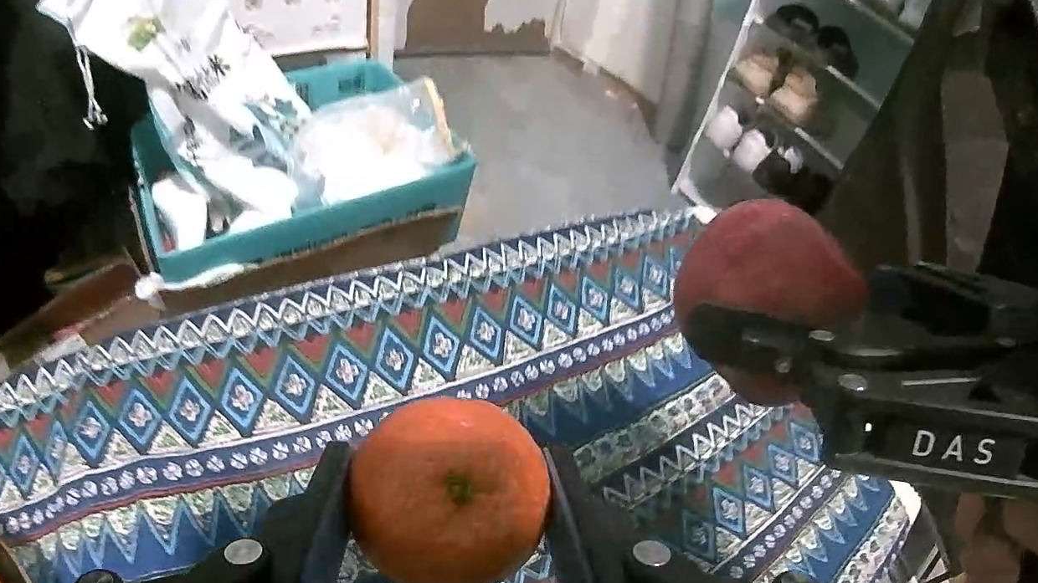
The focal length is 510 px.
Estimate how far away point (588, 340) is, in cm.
40.0
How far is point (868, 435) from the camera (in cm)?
7.6
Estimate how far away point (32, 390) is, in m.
0.278
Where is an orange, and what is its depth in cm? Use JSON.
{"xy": [449, 480], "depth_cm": 9.3}
